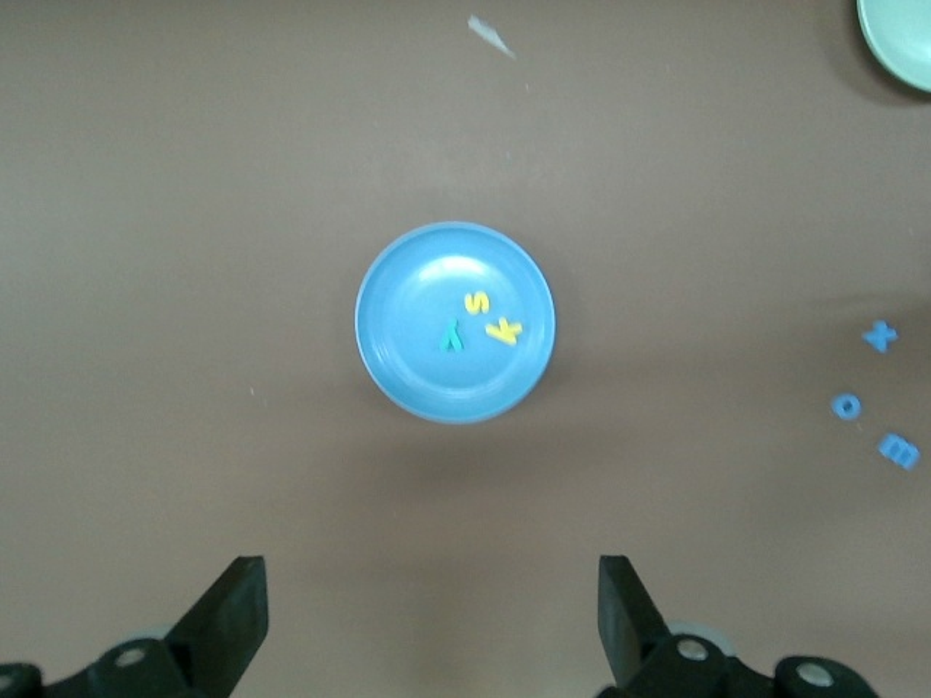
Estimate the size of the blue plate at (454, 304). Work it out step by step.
Actual span ≈ 19.8 cm
Edge pixels: (455, 223), (455, 422)
Span in the image = 422 - 223 = 199 px
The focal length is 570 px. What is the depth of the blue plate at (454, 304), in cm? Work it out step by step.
Distance = focal length * actual span / span in the image = 570 * 19.8 / 199 = 56.7 cm
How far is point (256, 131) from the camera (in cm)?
55.1
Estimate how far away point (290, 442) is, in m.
0.604
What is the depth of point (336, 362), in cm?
58.9
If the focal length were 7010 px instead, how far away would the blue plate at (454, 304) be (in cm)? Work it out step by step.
Distance = focal length * actual span / span in the image = 7010 * 19.8 / 199 = 697.5 cm
